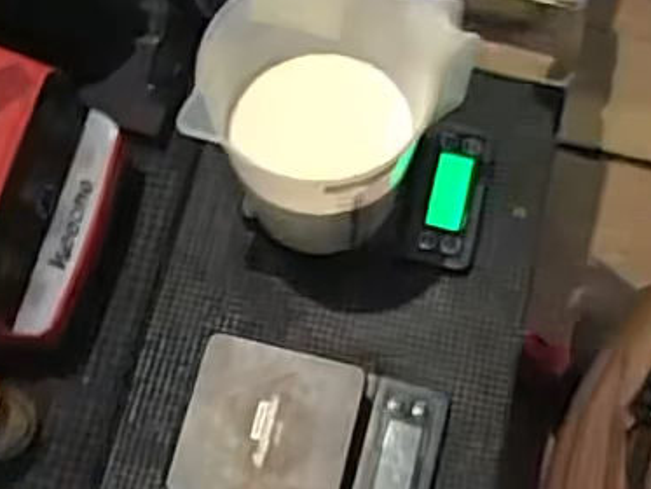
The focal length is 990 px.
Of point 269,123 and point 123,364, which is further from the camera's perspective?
point 123,364

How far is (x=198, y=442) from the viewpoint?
0.739 metres

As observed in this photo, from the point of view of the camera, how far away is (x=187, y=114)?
0.611m

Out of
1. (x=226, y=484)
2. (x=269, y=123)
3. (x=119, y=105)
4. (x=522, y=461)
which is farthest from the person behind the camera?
(x=522, y=461)

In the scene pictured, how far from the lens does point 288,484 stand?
0.741 metres

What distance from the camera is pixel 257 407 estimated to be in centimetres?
75.1

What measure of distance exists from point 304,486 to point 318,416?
2.04 inches

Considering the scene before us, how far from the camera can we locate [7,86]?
2.280 ft

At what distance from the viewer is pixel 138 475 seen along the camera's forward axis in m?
0.774

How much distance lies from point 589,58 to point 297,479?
0.976 m

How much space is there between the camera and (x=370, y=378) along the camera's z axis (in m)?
0.766

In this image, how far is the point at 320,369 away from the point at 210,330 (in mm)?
102

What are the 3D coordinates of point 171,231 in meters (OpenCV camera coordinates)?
(-0.127, -0.011, 0.829)

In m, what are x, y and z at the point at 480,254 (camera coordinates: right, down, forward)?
(0.128, 0.008, 0.811)

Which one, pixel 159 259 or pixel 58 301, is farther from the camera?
pixel 159 259

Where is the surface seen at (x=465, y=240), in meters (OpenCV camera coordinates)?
(0.114, -0.004, 0.806)

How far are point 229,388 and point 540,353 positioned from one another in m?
0.832

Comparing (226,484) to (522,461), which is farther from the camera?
(522,461)

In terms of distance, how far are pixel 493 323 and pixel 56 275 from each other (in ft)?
1.138

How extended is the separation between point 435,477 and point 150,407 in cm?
22.9

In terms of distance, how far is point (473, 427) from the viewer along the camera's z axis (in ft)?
2.514

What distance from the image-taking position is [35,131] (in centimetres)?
71.0

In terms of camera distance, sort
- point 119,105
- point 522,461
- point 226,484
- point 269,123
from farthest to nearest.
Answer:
point 522,461, point 119,105, point 226,484, point 269,123
